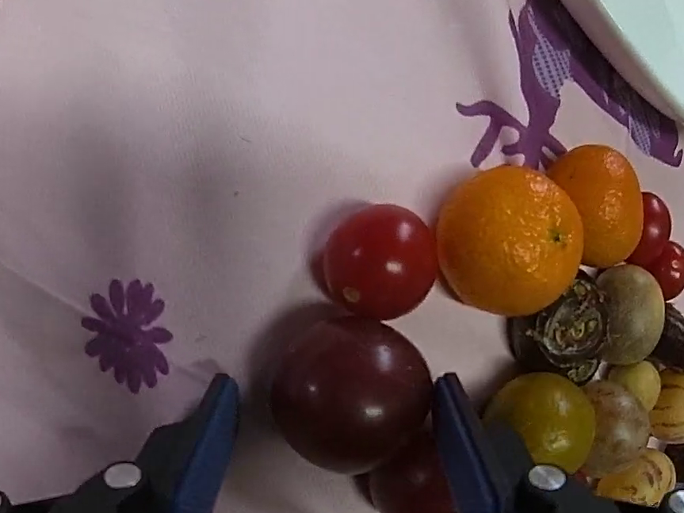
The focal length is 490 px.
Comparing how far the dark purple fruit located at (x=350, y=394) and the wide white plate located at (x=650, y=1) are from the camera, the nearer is the dark purple fruit.
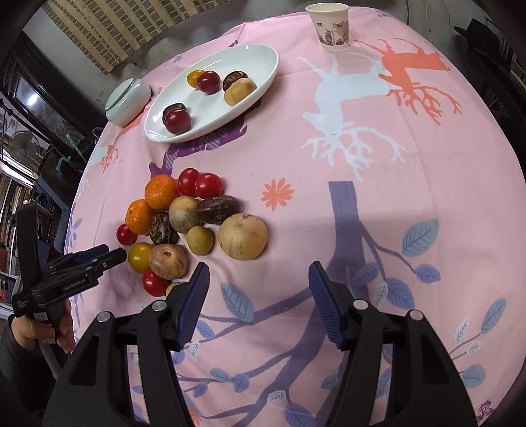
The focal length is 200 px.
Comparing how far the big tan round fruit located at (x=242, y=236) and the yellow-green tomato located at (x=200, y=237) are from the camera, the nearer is the big tan round fruit.
